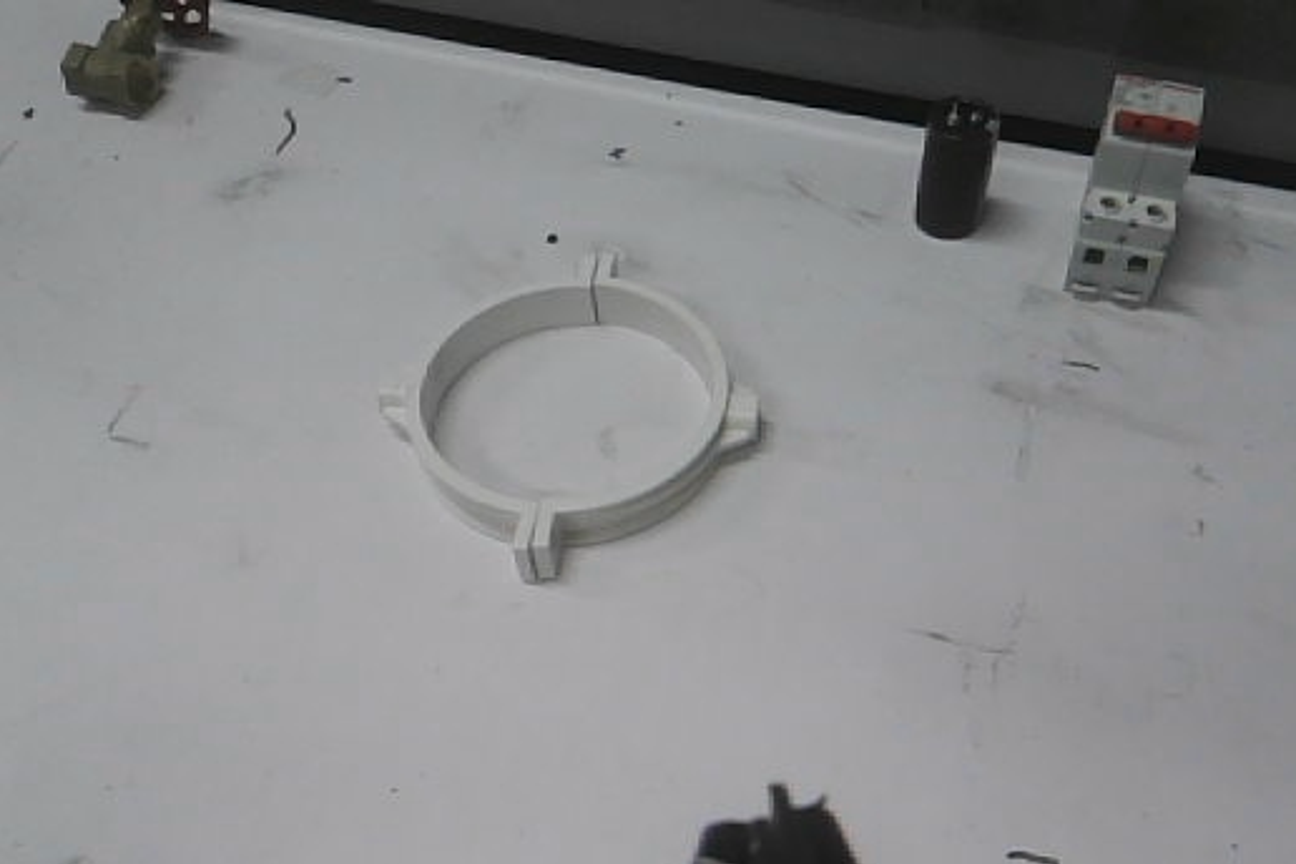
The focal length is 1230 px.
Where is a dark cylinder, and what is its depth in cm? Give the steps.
Position in the image: (958, 149)
Opposite edges: (943, 236), (967, 102)
Apparent size = sqrt((967 - 943)**2 + (236 - 102)**2) = 136 px
Actual size ~ 5.5 cm
Depth = focal length * actual size / apparent size = 1230 * 5.5 / 136 = 49.7 cm
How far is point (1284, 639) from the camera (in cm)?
42.9
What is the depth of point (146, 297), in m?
0.53
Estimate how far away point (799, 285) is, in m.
0.53
